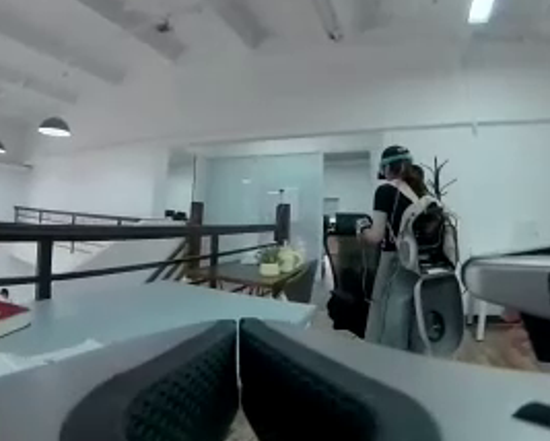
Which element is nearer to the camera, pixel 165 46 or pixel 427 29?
pixel 427 29

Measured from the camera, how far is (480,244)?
3336 mm

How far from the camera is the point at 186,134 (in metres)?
4.72

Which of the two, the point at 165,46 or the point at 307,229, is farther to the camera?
the point at 307,229

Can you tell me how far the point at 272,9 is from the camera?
3425 mm

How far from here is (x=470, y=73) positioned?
3.31 m

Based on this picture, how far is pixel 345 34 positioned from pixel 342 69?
47.9 centimetres

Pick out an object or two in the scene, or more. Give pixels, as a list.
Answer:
- backpack (417,256)

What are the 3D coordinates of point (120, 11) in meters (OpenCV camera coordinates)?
(-2.041, -2.777, 3.255)

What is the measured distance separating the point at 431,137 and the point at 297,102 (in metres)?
1.82

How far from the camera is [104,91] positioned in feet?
17.13

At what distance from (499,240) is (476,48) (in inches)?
92.89

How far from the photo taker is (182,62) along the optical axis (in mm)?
4711

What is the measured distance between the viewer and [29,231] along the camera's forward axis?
3.477 feet

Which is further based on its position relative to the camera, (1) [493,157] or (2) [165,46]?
(2) [165,46]

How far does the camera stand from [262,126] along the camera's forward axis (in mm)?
4306

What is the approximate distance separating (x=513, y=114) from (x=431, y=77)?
1.10 meters

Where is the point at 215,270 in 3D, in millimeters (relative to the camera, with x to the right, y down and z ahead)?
(-437, 380, 2278)
